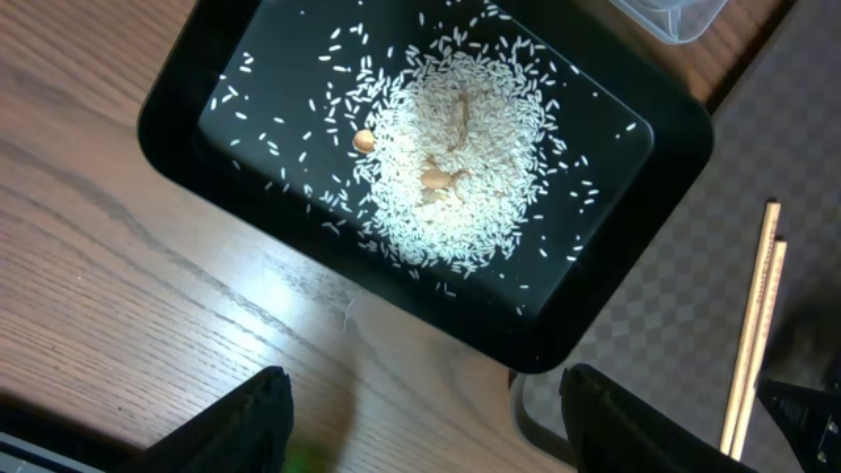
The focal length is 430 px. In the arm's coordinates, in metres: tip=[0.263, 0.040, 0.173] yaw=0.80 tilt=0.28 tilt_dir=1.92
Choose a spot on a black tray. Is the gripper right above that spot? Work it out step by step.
Black tray: at (644, 166)
Going straight down, the gripper lands at: (385, 232)
Error right in the image ≈ 0.170 m
Error up in the image ≈ 0.043 m
Image right, in the arm's axes = (cos(yaw), sin(yaw)) = (cos(0.80), sin(0.80)) = (0.697, 0.717)
Image up, in the arm's axes = (-sin(yaw), cos(yaw)) = (-0.717, 0.697)
Move = error right × image right + error up × image up = 0.170 × (0.697, 0.717) + 0.043 × (-0.717, 0.697) = (0.088, 0.152) m
Goal = tip + move = (0.263, 0.040) + (0.088, 0.152) = (0.351, 0.192) m
Length of the move = √(0.088² + 0.152²) = 0.176 m
Lined up (within 0.02 m)? 0.176 ≥ 0.02, so no
